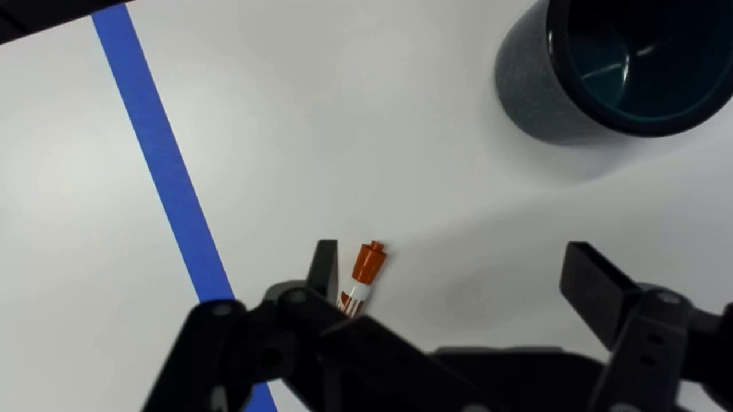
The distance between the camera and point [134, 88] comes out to 27.5 centimetres.
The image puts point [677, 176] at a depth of 29.6 centimetres.
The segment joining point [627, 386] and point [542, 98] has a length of 16.9 centimetres.
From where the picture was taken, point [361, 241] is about 28.9 centimetres away.
